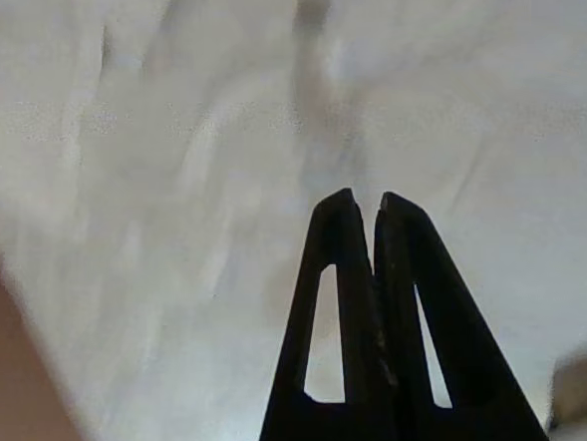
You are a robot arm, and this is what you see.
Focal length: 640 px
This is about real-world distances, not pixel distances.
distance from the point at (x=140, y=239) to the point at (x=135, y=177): 105 millimeters
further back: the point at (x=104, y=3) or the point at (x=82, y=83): the point at (x=82, y=83)
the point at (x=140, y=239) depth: 1065 millimeters
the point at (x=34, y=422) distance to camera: 2281 millimeters
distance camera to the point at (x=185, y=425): 1083 millimeters
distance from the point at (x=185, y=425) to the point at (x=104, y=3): 670 millimeters
